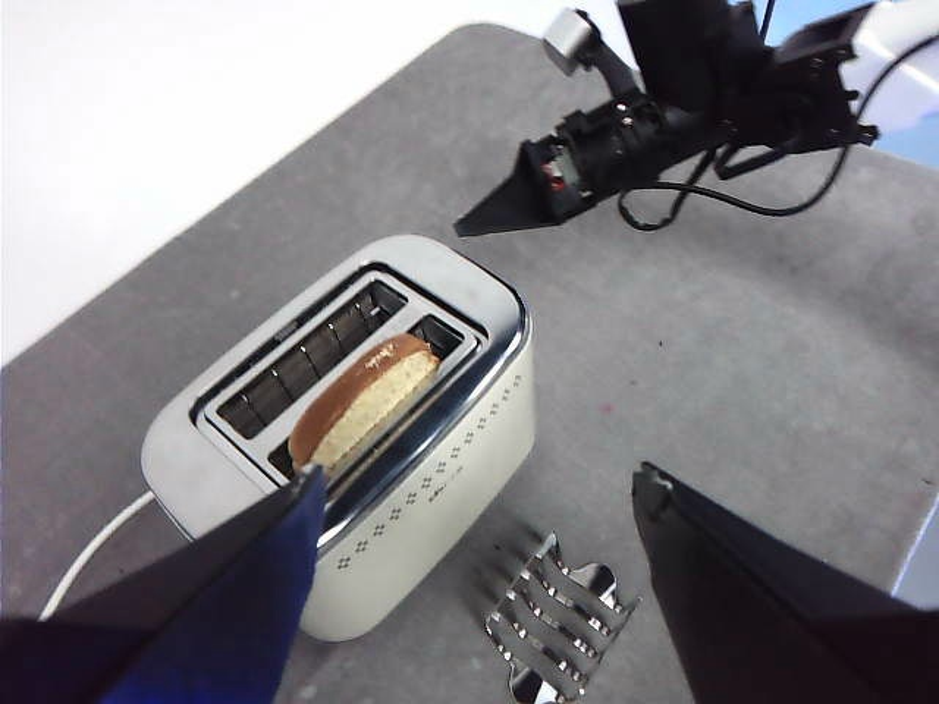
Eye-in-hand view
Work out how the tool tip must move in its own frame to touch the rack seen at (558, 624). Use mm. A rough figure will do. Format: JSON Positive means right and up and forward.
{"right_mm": 58, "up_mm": -293, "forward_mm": 282}
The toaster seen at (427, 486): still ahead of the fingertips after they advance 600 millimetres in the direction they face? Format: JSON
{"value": false}
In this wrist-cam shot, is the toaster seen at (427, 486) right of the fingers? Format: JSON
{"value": false}
